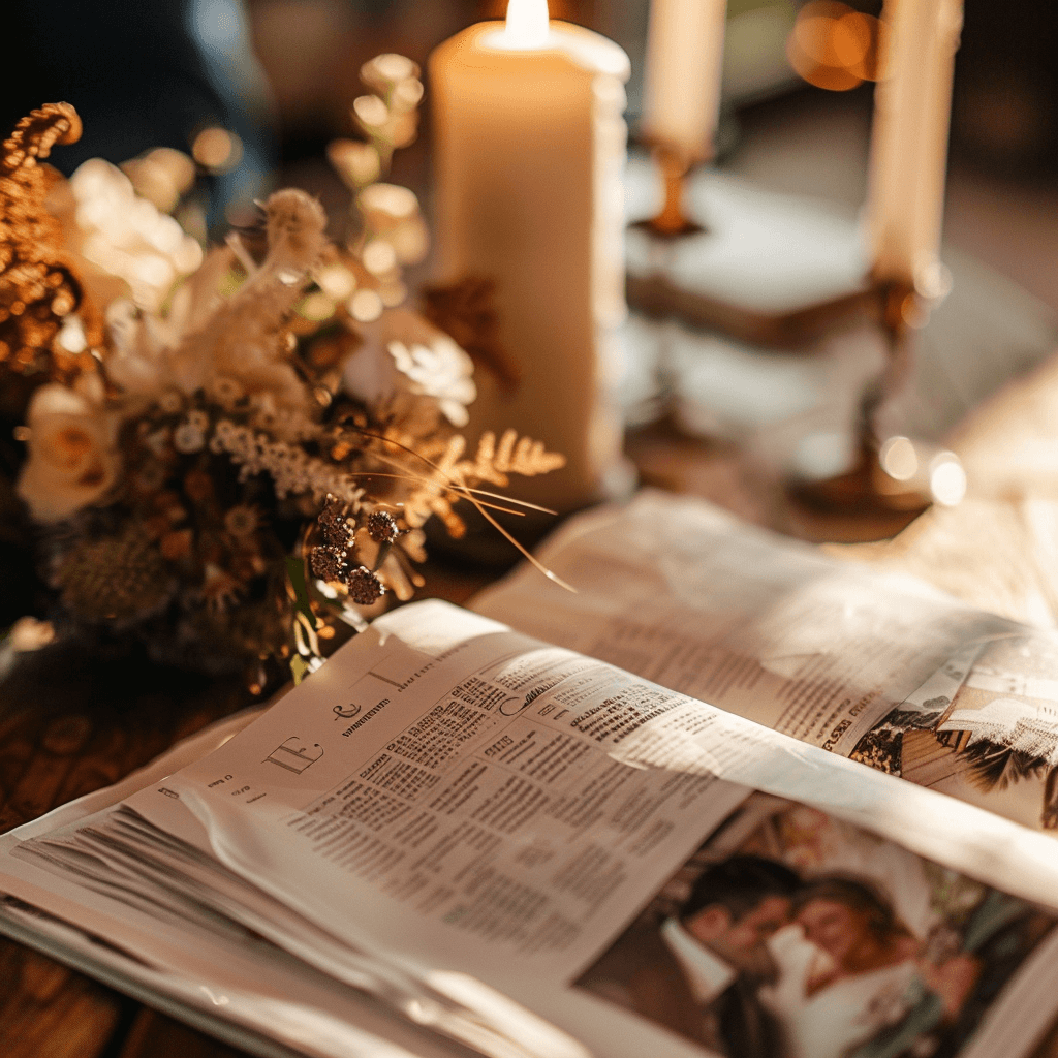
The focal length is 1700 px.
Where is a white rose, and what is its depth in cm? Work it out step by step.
Pixel: (67, 453)
Edges: (58, 521), (74, 391)
Apparent size = sqrt((74 - 58)^2 + (521 - 391)^2) = 131 px
Actual size: about 4.7 cm
Depth = focal length * actual size / apparent size = 1700 * 4.7 / 131 = 61.0 cm
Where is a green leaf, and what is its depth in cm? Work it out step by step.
Pixel: (301, 587)
Edges: (290, 556), (312, 627)
Apparent size = sqrt((312 - 290)^2 + (627 - 556)^2) = 74 px
Actual size: about 2.6 cm
Depth = focal length * actual size / apparent size = 1700 * 2.6 / 74 = 59.7 cm
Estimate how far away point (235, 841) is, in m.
0.518
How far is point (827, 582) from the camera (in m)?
0.656
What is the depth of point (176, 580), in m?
0.617
